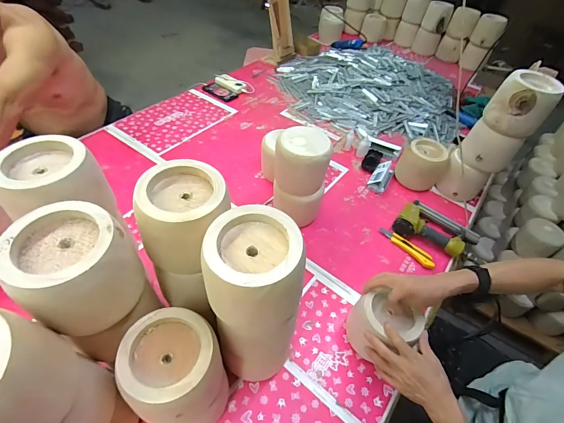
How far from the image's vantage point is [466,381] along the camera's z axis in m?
0.768

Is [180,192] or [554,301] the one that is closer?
[180,192]

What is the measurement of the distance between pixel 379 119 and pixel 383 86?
0.608ft

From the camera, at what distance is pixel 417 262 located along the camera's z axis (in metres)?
0.859

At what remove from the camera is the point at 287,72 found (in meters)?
1.522

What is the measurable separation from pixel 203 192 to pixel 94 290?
18.4 cm

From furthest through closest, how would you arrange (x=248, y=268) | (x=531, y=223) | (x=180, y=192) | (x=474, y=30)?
(x=474, y=30)
(x=531, y=223)
(x=180, y=192)
(x=248, y=268)

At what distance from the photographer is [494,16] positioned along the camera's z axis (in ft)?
5.010

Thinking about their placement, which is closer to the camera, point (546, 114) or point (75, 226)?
point (75, 226)

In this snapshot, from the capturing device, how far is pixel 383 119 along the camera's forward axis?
1.271 metres

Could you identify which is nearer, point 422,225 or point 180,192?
point 180,192

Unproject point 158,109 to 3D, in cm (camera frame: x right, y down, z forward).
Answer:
(-49.8, -41.1, 126.7)

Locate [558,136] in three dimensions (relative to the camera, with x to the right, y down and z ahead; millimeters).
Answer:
(1331, -363, 1509)

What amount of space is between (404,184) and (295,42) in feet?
3.620

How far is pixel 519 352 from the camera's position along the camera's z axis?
126.5cm

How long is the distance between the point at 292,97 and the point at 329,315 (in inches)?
38.94

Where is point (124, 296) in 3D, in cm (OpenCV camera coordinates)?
(-21.1, 11.3, 41.9)

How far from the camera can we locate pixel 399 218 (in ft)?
2.920

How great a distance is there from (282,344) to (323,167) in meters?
0.416

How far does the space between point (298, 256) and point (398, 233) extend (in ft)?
2.021

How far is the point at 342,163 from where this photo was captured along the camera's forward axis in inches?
44.30

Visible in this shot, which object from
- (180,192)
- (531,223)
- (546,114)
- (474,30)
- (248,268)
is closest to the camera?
(248,268)

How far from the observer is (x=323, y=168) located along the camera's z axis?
0.757 m
